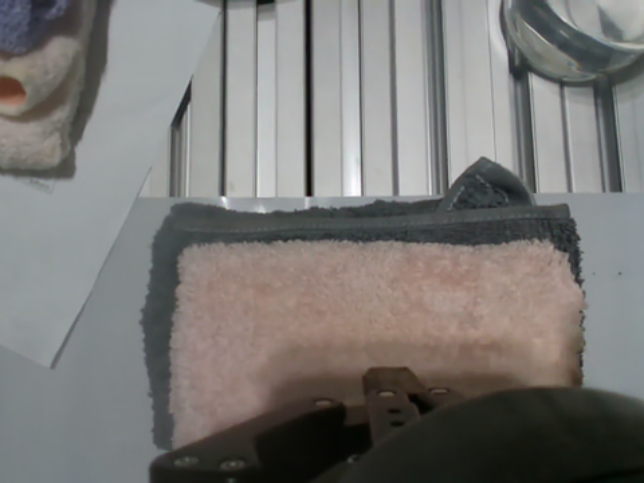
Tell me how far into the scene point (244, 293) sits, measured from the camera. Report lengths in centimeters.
22.9 cm
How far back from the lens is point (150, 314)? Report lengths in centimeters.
25.1 cm
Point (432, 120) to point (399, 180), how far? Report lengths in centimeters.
3.9 cm
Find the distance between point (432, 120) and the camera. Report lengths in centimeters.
33.2 cm
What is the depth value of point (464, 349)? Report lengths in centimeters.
22.9 cm
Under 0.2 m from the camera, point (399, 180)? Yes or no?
no
